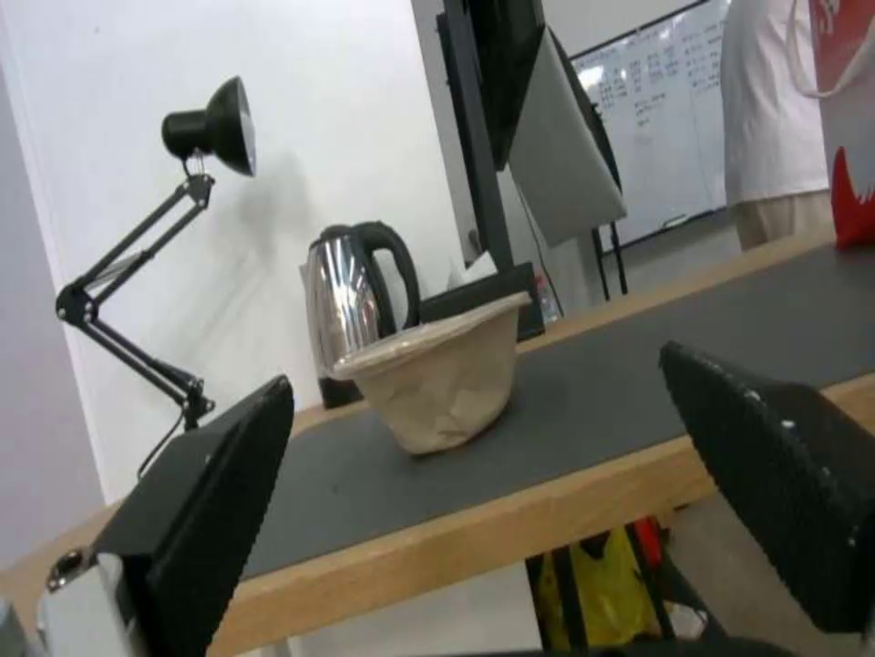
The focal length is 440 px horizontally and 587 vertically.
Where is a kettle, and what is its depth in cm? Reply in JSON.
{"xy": [351, 316], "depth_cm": 78.7}
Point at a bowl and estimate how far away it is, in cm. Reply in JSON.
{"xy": [436, 380], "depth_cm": 31.6}
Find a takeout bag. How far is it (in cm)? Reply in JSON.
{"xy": [855, 192], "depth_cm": 51.5}
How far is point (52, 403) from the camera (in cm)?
87.9
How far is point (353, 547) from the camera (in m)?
0.261
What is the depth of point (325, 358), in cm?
78.3
